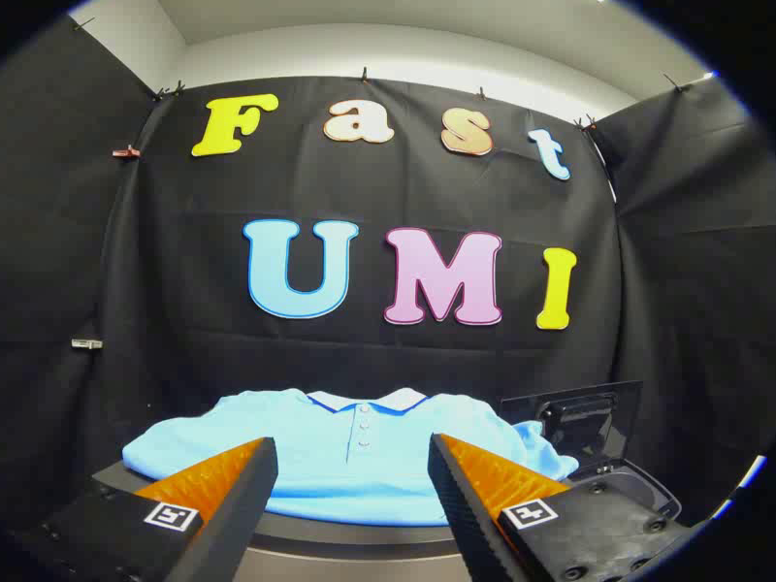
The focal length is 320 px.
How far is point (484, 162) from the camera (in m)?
0.908
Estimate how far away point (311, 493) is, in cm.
19.4
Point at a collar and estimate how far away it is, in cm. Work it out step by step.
Pixel: (402, 400)
Edge pixels: (318, 403), (425, 399)
Size in pixels = sqrt((425 - 318)^2 + (403 - 399)^2) = 107 px
Real size: about 13.5 cm
Depth = focal length * real size / size in pixels = 320 * 13.5 / 107 = 40.4 cm
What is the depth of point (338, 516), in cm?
17.4
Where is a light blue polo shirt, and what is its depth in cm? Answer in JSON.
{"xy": [350, 441], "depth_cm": 28.7}
